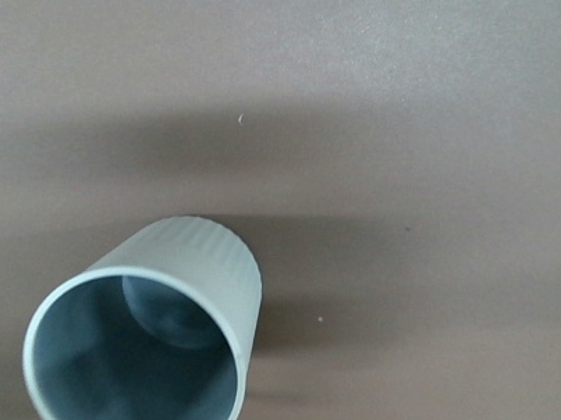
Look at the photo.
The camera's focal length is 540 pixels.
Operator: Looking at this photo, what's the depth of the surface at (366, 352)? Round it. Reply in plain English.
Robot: The surface at (366, 352) sits about 29cm away.
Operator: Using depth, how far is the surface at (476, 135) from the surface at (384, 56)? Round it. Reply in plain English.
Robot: About 6cm, straight-line.
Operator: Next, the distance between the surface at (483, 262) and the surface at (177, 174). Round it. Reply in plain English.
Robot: About 16cm, straight-line.
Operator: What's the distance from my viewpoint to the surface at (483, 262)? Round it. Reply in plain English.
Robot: I'd say 28cm.
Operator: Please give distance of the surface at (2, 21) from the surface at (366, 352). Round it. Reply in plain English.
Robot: I'd say 25cm.
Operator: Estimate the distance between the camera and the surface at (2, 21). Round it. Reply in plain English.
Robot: It's roughly 27cm from the lens.
